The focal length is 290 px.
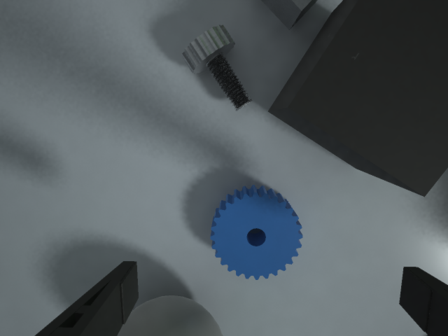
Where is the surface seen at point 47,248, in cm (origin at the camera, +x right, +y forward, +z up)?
(-10.2, 16.7, -4.6)

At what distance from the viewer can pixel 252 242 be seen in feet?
0.49

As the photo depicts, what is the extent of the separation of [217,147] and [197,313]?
0.08 m

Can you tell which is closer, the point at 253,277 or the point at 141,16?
the point at 141,16

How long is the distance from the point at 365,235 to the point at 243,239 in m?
0.07

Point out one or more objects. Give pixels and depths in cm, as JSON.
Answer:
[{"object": "cube", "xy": [377, 89], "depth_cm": 9.3}, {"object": "gear", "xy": [259, 244], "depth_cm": 14.6}, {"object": "bolt", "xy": [213, 58], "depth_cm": 13.0}]

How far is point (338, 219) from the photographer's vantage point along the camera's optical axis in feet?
0.52

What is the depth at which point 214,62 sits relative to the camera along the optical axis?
0.430 feet

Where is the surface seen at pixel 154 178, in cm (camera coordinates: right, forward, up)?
(-3.8, 15.8, -0.6)

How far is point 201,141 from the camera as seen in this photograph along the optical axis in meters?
0.15

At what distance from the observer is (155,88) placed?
0.491 ft

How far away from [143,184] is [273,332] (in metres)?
0.12

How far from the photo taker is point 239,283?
0.548 ft

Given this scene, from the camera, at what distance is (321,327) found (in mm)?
170

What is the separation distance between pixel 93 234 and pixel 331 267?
13.7cm

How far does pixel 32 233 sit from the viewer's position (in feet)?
0.54
